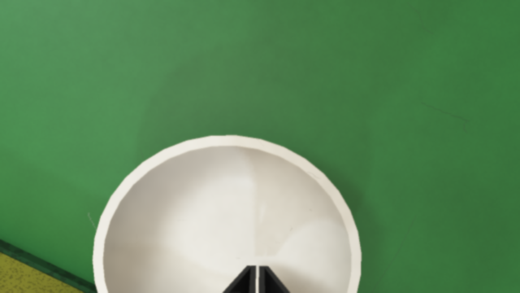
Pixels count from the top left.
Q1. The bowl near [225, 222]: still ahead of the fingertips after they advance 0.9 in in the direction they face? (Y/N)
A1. N

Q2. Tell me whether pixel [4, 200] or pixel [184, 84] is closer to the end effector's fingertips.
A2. Pixel [184, 84]

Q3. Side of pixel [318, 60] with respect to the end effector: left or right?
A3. Right

